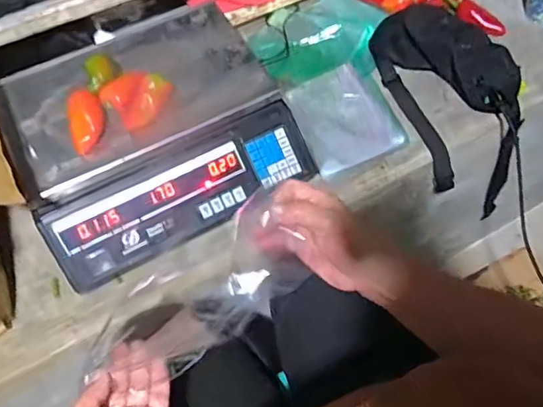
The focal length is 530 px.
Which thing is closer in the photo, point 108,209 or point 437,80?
point 108,209

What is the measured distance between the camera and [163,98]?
68.0 centimetres

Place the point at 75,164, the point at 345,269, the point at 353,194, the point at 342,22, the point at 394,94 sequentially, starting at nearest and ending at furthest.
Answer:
1. the point at 345,269
2. the point at 75,164
3. the point at 353,194
4. the point at 394,94
5. the point at 342,22

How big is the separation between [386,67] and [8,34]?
53.6cm

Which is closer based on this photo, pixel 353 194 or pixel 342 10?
pixel 353 194

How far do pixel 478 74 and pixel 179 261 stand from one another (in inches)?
19.40

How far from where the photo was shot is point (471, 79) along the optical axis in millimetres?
738

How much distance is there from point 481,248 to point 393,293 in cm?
74.6

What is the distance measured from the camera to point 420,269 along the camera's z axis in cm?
44.2

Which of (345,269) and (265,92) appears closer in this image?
(345,269)

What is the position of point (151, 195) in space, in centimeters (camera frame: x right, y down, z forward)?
(-14.4, -1.0, 67.1)

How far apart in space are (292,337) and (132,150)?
294 millimetres

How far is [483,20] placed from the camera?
2.791ft

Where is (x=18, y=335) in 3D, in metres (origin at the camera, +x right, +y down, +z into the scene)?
(-0.292, 0.154, 0.661)

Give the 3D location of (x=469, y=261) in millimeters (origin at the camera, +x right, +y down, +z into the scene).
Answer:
(429, 126, 1103)

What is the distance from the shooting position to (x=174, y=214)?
26.72 inches

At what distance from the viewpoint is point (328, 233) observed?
0.43 m

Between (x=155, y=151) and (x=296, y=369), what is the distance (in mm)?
311

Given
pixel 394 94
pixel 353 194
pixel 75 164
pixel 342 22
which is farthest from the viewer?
pixel 342 22

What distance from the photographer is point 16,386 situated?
647 mm

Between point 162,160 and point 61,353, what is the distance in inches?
9.99

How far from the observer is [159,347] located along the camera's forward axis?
0.48 m

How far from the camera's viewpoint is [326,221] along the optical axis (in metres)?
0.43
